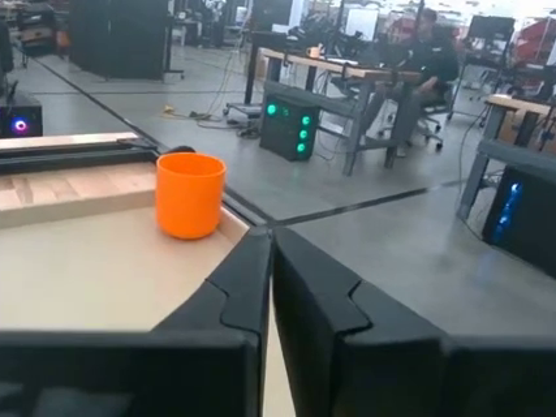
Where's the orange cup relative to the claw, left or right? Left.
How far in front of the end effector tip, along its axis, is the orange cup? 36.8 cm.
